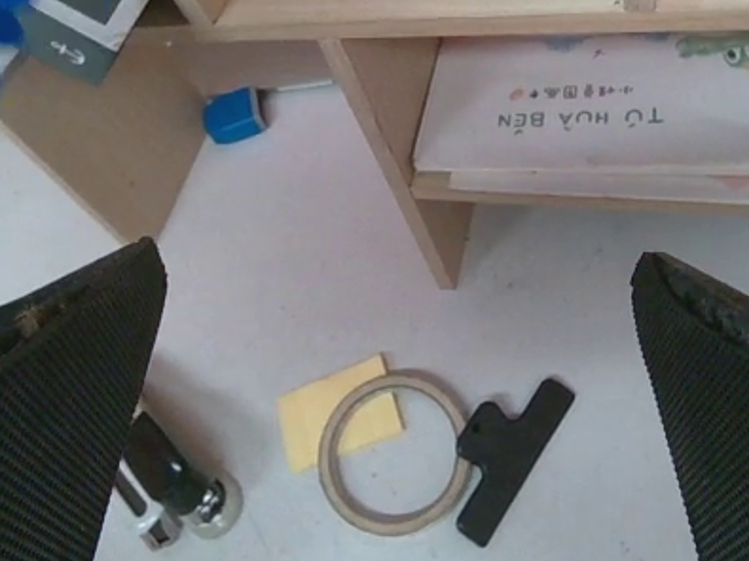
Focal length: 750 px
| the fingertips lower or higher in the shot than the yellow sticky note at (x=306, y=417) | higher |
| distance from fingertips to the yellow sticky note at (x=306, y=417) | 14.3 inches |
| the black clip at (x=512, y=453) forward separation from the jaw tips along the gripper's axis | 2.8 inches |
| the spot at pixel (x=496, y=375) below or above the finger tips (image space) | below |
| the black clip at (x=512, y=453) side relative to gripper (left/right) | right |
